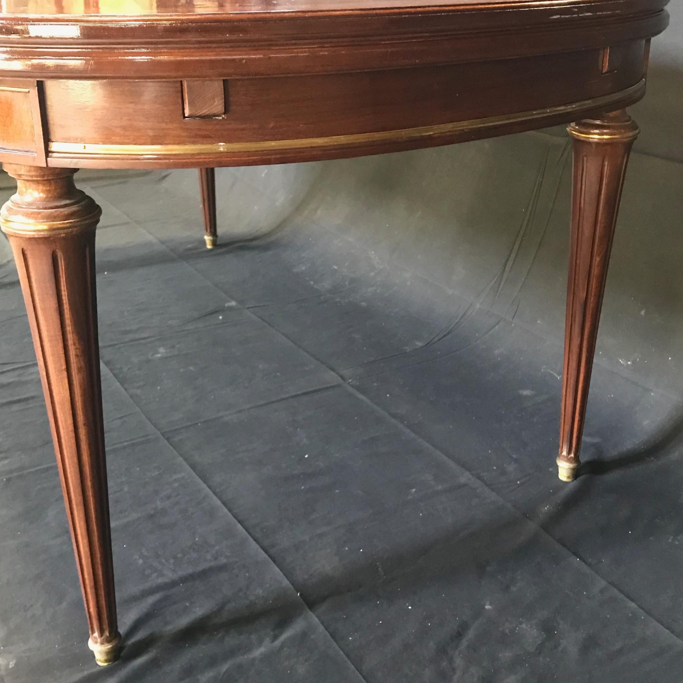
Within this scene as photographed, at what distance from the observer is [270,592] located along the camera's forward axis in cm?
102

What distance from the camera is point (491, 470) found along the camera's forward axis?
124 cm

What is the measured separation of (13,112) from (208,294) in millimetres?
1200

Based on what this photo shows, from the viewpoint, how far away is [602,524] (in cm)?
113

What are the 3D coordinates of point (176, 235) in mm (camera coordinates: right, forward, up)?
(-440, 2220, 283)

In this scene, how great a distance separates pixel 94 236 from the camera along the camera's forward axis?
71 cm

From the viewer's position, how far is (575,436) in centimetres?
119

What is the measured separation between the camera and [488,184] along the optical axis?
1.72 metres

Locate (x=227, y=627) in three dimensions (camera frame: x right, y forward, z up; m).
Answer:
(-0.13, 0.96, -0.33)

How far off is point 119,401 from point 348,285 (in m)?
0.65

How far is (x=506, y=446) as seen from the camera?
1299 millimetres

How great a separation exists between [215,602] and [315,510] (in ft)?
0.68

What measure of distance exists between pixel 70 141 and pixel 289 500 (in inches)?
25.9

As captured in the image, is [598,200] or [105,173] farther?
[105,173]

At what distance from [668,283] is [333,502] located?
2.19 feet

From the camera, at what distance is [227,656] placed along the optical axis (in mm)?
927

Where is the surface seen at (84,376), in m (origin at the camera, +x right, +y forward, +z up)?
(-0.24, 0.77, -0.03)

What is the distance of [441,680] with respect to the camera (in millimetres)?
894

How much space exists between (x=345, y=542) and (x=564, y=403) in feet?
1.22

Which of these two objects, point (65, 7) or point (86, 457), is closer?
point (65, 7)

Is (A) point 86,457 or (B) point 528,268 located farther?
(B) point 528,268

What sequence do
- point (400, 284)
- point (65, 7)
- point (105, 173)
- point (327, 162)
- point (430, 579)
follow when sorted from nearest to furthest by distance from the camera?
1. point (65, 7)
2. point (430, 579)
3. point (400, 284)
4. point (327, 162)
5. point (105, 173)

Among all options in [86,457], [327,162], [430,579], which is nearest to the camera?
[86,457]
